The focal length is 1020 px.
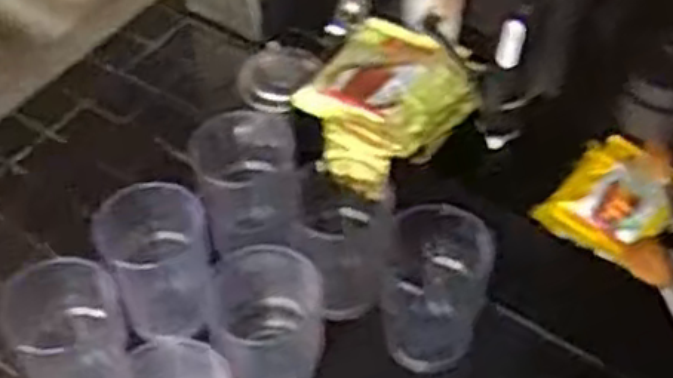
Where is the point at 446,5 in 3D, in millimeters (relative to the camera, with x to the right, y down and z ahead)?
(88, -147, 829)

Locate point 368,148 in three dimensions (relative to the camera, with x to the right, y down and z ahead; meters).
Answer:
(0.025, -0.031, 0.800)

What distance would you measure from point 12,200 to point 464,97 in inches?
16.89

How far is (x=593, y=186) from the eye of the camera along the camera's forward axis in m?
0.77

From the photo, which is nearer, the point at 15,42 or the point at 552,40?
the point at 552,40

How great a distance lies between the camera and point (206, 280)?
2.499 ft

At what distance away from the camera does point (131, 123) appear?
1024 mm

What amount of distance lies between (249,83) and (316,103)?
0.449ft

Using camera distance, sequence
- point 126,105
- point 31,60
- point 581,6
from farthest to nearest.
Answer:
point 31,60 > point 126,105 > point 581,6

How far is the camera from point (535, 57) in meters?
0.86

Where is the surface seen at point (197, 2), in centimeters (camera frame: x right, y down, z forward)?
(-14.6, -19.7, 108.1)

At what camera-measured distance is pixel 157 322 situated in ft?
2.45

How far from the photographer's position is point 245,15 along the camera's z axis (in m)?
1.03

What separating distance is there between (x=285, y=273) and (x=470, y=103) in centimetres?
21.7

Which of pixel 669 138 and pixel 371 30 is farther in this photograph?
pixel 371 30

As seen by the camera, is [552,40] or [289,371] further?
[552,40]

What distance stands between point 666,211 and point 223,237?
333 mm

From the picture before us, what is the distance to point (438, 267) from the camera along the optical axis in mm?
768

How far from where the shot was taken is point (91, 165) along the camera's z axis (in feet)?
3.25

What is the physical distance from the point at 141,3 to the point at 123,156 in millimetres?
218

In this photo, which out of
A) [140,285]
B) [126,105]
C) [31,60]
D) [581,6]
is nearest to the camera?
[140,285]

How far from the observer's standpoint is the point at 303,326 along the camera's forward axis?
758mm

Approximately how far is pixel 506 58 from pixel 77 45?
59.5 centimetres
